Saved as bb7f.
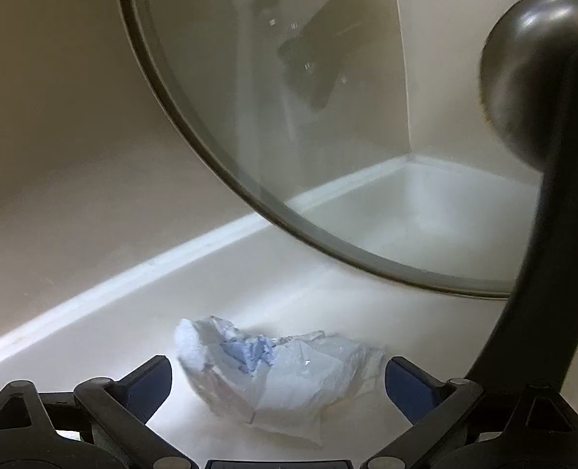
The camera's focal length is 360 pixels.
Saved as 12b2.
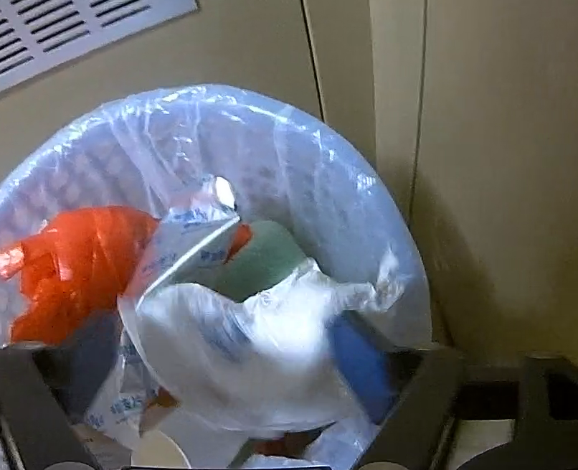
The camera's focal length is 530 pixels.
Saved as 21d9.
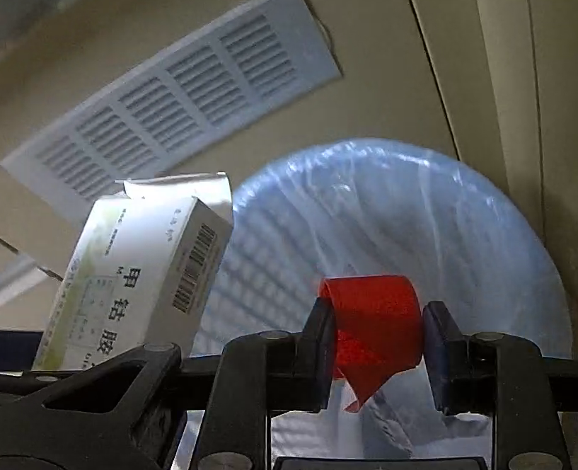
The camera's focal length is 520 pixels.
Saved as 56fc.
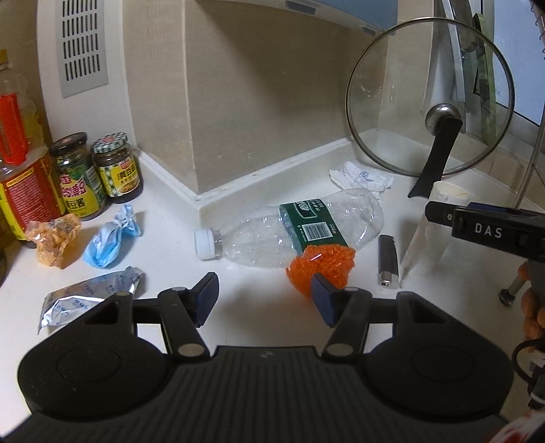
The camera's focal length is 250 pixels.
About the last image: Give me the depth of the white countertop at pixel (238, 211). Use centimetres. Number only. 30.4
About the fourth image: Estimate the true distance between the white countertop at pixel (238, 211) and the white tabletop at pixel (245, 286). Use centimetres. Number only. 9.5
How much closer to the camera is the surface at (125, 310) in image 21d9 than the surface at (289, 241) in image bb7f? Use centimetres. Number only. 4.3
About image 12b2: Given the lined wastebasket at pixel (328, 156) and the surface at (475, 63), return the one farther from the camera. lined wastebasket at pixel (328, 156)
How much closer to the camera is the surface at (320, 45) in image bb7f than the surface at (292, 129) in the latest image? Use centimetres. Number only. 10.3
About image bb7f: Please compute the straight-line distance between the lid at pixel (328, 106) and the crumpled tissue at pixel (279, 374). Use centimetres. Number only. 18.8
